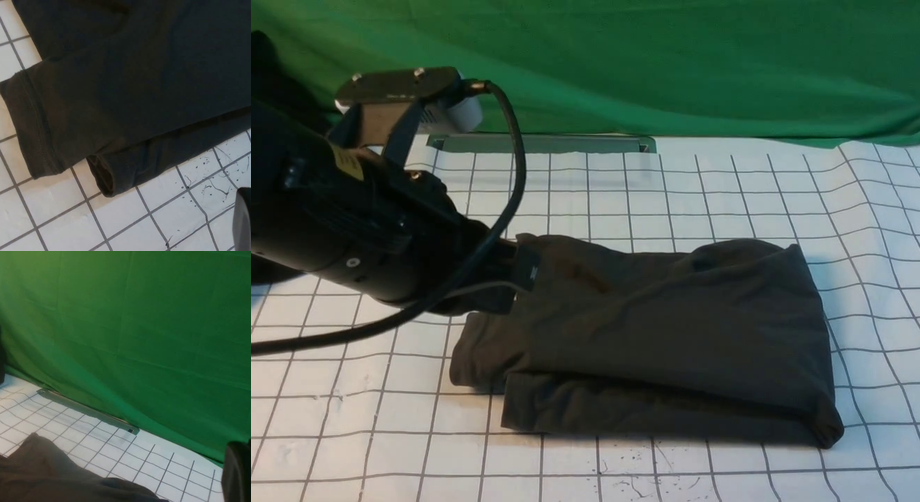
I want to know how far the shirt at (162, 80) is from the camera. 28.0 centimetres
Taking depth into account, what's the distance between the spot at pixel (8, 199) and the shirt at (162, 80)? 16.7 centimetres
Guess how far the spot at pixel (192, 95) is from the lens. 28.4 centimetres
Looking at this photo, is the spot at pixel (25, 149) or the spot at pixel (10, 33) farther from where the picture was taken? the spot at pixel (10, 33)
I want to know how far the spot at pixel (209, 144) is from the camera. 31.1 centimetres
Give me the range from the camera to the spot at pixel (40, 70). 26.3 centimetres
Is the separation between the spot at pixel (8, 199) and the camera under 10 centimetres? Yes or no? no
